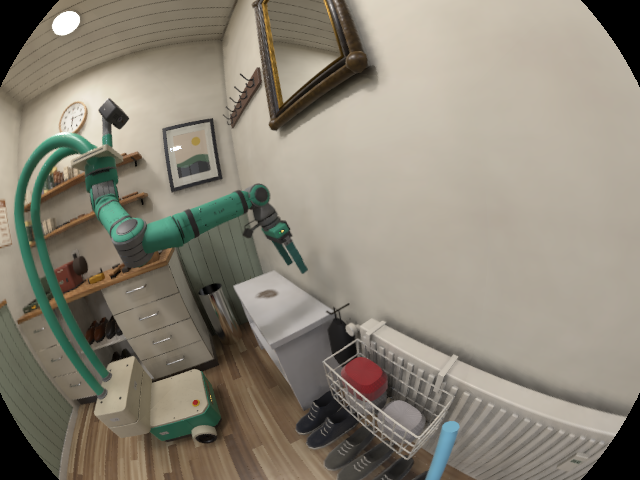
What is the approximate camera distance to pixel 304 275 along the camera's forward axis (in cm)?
104.0

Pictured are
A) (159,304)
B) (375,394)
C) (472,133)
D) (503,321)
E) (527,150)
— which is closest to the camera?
(527,150)

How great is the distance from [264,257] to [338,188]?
3.680 ft

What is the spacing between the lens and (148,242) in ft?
1.294

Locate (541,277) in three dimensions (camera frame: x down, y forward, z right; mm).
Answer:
(64, 219, 377)

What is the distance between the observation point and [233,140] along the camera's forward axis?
1.480 m

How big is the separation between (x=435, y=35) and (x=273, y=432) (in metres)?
1.509

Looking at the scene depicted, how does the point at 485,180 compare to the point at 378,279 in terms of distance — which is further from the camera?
the point at 378,279

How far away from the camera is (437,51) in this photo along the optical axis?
24.0 centimetres

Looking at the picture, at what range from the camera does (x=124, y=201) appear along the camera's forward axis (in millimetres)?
1001

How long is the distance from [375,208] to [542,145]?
0.409 meters

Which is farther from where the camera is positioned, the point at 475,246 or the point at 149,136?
the point at 149,136

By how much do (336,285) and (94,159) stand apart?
107.1 centimetres

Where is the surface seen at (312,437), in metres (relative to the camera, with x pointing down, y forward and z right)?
(0.894, 0.675, -0.034)

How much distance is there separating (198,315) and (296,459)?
4.005 ft

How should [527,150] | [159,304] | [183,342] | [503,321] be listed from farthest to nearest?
[183,342]
[159,304]
[503,321]
[527,150]

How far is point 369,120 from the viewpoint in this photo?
1.454 feet

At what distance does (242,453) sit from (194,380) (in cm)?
48.3

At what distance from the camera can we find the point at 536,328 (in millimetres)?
228

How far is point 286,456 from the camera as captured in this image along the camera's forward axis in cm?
60.7

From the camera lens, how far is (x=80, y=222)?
85.5cm

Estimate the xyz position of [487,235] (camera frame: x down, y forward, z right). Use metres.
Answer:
(-0.008, 0.302, 0.301)

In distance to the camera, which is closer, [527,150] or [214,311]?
[527,150]
